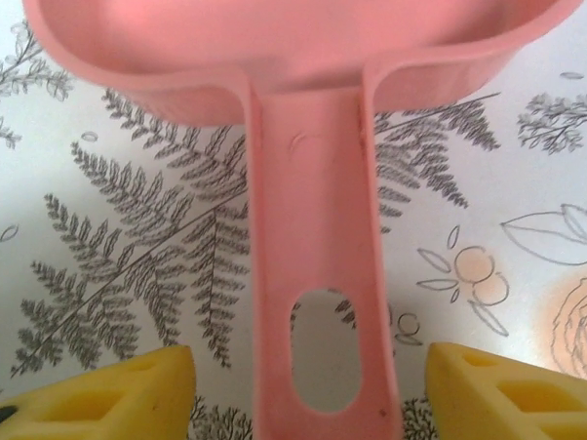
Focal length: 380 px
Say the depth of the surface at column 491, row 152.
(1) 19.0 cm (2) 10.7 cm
2
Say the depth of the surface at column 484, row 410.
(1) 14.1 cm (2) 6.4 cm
2
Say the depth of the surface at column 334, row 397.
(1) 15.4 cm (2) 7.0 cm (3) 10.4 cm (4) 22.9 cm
3
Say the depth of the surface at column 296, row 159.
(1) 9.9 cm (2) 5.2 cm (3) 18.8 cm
1
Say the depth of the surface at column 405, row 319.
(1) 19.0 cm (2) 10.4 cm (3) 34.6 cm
2
